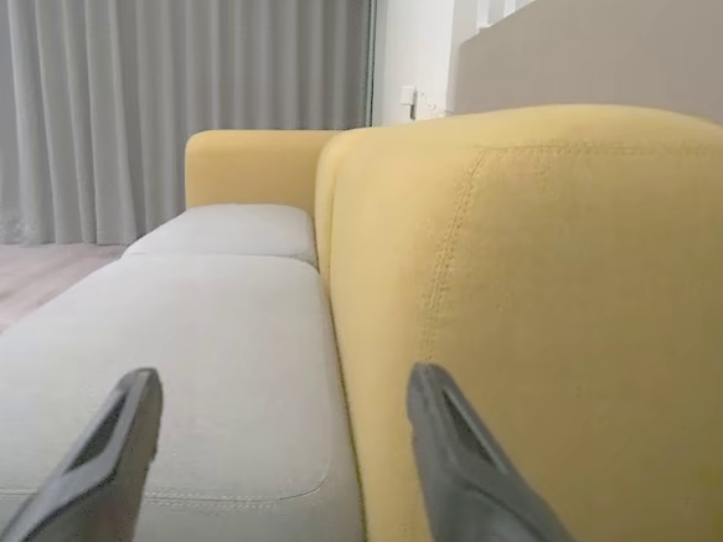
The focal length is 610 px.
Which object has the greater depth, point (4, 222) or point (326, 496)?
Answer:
Seen from the camera, of point (4, 222) and point (326, 496) the further one is point (4, 222).
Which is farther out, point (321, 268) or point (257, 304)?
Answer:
Of point (321, 268) and point (257, 304), the one with the larger depth is point (321, 268).
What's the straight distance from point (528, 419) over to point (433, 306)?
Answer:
Going straight from point (528, 419) to point (433, 306) covers 11.3 cm.
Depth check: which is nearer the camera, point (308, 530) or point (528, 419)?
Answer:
Between point (308, 530) and point (528, 419), the one that comes first in depth is point (528, 419).
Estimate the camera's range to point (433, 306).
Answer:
The distance between the lens and point (433, 306) is 48.0 cm.
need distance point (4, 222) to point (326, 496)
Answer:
The direct distance between point (4, 222) and point (326, 496) works out to 372.1 cm.
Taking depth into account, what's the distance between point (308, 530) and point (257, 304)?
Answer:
A string stretched from point (308, 530) to point (257, 304) would measure 57.5 cm.
